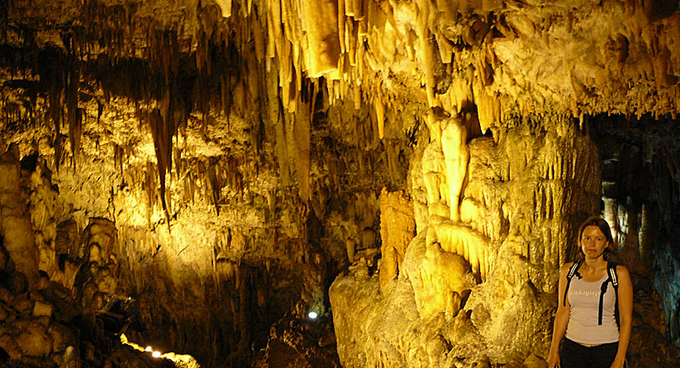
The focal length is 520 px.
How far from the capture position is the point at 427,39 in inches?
165

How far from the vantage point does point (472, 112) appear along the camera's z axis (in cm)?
650

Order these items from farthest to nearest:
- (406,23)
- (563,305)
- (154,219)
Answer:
(154,219)
(406,23)
(563,305)

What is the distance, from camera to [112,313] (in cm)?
818

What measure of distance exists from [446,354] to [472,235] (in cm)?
134

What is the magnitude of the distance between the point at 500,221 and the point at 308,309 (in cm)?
703

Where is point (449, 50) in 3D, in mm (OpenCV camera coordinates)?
(944, -1146, 4496)

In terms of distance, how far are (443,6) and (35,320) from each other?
5.64 metres

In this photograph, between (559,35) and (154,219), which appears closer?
(559,35)

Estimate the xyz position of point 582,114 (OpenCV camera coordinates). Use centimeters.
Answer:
(252, -72, 543)

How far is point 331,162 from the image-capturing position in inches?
413

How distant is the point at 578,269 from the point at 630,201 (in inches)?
353

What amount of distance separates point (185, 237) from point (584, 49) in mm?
9288

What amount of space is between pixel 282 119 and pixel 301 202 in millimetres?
2404

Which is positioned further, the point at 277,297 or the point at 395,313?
the point at 277,297

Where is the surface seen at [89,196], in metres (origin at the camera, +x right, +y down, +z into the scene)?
(-5.07, 0.26, 10.57)

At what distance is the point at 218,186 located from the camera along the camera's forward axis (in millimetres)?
10650

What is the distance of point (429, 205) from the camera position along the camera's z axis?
6.77m

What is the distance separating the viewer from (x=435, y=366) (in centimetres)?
564

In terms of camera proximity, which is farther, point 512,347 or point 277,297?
point 277,297

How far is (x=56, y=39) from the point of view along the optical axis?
7.65 metres

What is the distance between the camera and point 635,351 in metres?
4.97

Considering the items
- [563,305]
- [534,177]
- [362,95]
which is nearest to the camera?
[563,305]
